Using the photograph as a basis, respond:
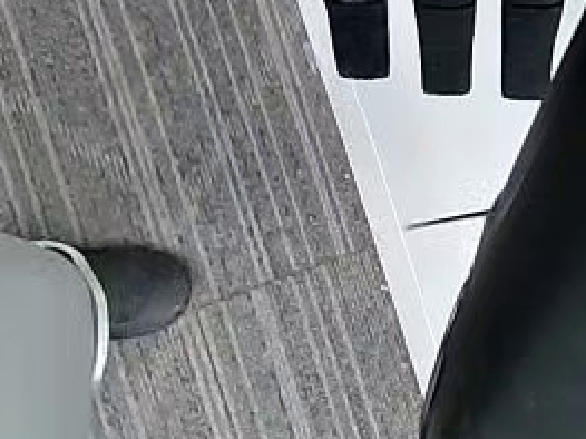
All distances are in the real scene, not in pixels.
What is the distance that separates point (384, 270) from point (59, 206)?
25.7cm

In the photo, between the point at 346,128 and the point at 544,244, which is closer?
the point at 544,244

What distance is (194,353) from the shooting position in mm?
588

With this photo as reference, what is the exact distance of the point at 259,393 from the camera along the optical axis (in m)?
0.59

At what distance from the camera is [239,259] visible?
592 mm

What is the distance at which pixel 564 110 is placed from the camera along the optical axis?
4.6 centimetres

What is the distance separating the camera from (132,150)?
585 mm

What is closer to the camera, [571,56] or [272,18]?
[571,56]

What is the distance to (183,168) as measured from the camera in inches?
23.17

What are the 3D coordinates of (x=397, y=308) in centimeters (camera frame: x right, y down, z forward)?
(9.1, 7.9, 59.6)

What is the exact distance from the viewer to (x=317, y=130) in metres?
0.60

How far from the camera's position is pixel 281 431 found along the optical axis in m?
0.59

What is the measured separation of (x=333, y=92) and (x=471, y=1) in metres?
0.45

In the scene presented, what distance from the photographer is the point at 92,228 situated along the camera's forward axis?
58.2cm

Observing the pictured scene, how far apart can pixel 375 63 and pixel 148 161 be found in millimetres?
452

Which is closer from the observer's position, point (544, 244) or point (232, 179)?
point (544, 244)

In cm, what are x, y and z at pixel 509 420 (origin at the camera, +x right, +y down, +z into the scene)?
(2.1, 2.0, 6.6)

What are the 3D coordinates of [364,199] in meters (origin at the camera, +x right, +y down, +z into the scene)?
(0.062, -0.018, 0.596)

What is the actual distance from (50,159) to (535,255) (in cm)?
56.5

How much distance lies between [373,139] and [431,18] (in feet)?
1.23

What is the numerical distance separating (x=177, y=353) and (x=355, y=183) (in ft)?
0.63
